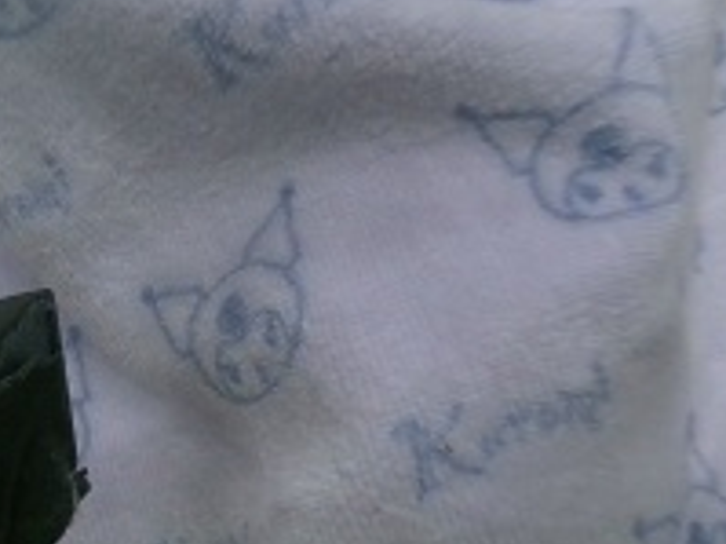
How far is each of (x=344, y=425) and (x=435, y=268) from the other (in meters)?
0.022

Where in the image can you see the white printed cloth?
[373,323]

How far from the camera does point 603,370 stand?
0.309ft

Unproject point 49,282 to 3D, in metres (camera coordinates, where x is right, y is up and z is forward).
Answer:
(-0.047, -0.002, 0.119)

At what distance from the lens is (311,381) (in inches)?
3.84

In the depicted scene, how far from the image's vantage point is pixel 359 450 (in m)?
0.092

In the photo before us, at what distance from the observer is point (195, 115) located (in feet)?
0.341

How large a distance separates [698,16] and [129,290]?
8.7cm

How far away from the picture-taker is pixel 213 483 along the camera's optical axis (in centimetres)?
11.5

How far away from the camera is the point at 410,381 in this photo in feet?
0.303

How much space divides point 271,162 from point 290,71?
0.012m

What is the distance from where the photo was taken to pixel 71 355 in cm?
12.3

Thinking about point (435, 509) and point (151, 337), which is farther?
point (151, 337)

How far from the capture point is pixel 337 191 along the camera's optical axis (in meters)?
0.103

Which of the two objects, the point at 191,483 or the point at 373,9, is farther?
the point at 191,483

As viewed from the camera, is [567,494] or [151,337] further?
[151,337]

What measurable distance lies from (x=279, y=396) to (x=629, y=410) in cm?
4.4

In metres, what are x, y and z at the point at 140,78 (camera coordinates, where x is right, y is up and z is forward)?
(-0.028, 0.025, 0.103)
